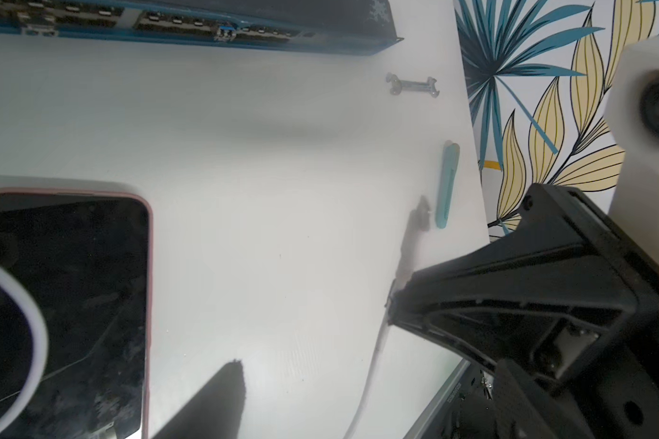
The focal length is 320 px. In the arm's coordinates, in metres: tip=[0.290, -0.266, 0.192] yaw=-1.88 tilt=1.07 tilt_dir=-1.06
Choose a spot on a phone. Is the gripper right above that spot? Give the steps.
Phone: pixel (69, 243)
Spot straight below the gripper: (152, 319)
Offset right in the picture ~ -0.046 m
Offset up in the picture ~ 0.042 m
Picture right, in the arm's axes = (cos(yaw), sin(yaw)) = (cos(-1.88), sin(-1.88)) = (-0.304, -0.953)
Picture up, in the arm's axes = (-sin(yaw), cos(yaw)) = (0.953, -0.304)
Move = offset right * picture right + offset up * picture up = -0.046 * (-0.304, -0.953) + 0.042 * (0.953, -0.304) = (0.054, 0.031) m
Target = tip + move = (0.290, -0.266) + (0.054, 0.031) = (0.344, -0.235) m
Distance to move = sqrt(0.054**2 + 0.031**2) = 0.062 m
Lined up (within 0.02 m)? 0.062 >= 0.02, so no
